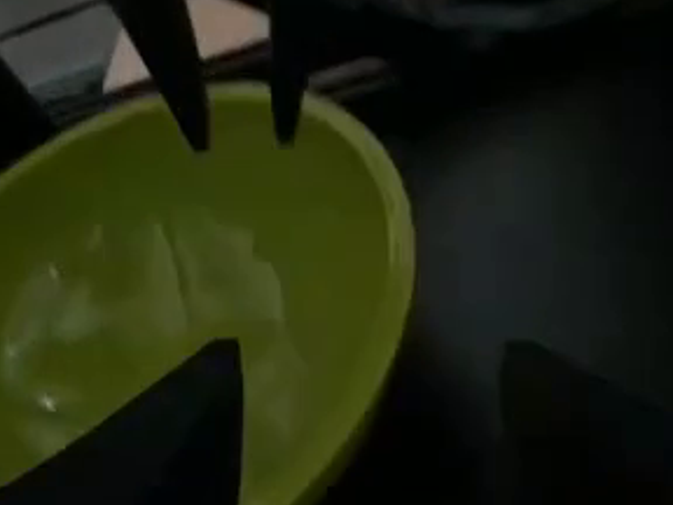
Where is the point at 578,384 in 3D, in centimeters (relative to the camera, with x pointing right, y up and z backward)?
(2.8, -1.5, -9.0)

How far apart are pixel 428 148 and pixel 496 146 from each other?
0.03 m

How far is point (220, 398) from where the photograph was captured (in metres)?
0.09

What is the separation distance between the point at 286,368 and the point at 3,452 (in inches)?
3.98

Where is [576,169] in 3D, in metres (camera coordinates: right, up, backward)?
(0.092, 0.032, -0.300)

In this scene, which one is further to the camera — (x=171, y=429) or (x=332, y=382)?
(x=332, y=382)

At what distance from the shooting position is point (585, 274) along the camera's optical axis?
10.66 inches

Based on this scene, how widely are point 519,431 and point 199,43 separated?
0.37 metres

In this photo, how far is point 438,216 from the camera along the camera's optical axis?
12.15 inches

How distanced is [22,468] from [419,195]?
0.18 meters

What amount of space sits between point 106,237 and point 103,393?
0.06 meters

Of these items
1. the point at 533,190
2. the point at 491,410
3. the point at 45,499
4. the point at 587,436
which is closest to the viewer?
the point at 45,499

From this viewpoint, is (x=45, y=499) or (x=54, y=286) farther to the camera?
(x=54, y=286)

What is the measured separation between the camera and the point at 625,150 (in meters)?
0.30

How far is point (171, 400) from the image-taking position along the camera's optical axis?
82 mm

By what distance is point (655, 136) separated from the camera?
297mm

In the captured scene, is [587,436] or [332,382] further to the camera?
[332,382]

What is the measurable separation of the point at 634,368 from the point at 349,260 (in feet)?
0.31

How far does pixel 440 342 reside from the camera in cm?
27.4

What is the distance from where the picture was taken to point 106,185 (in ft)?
0.96

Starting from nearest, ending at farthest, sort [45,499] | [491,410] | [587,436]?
[45,499]
[587,436]
[491,410]

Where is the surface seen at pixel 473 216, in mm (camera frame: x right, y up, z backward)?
(53, 14, -303)

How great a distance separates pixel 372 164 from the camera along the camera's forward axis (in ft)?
0.76
